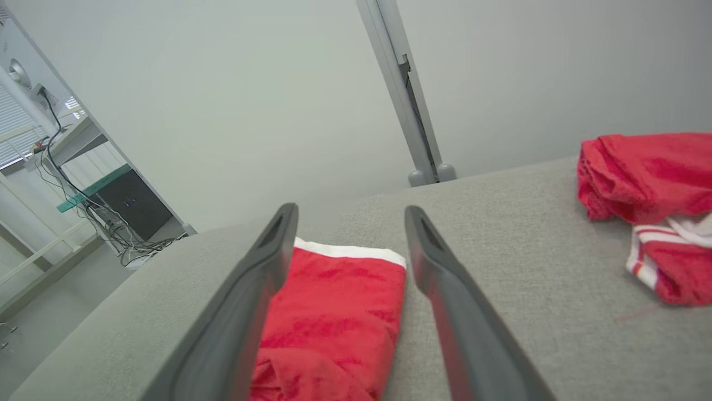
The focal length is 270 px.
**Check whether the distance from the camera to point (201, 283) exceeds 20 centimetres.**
yes

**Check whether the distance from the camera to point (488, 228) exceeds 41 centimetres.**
no

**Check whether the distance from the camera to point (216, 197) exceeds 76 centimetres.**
yes

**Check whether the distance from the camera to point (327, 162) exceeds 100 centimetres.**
no

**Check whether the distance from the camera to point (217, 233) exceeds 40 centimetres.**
yes

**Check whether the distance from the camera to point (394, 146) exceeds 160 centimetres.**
no

